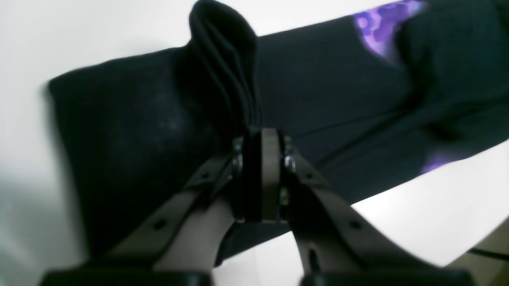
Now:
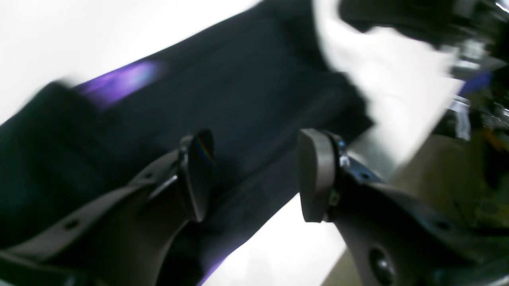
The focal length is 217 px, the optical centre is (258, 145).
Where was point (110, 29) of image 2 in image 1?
out of view
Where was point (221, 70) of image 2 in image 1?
[452, 22]
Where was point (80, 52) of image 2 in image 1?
out of view
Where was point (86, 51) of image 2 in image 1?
out of view
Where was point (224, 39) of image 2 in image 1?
out of view
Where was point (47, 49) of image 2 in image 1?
out of view
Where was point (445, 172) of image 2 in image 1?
out of view
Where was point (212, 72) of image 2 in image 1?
[445, 22]
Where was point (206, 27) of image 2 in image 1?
out of view
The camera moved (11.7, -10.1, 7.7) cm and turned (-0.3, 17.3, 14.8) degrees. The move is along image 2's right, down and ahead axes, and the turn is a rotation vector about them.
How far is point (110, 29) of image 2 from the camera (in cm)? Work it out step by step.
Match in image 1: out of view, so can't triangulate
Estimated depth ≈ 14.7 cm
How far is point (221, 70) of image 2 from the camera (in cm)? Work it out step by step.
Match in image 1: (452, 22)
Lens distortion: small
Corrected for the turn = (452, 22) rotated by (0.3, -17.3, -14.8) degrees = (329, 10)
Parallax in x = 329 - 221 = 108 px
Pixels from centre = 329 - 258 = 71 px
Depth = (focal length * move right - pixels from centre * move ahead) / parallax = (217 * 11.7 - 71 * 7.7) / 108 = (2538.9 - 546.7) / 108 = 1992.2 / 108 = 18.4 cm
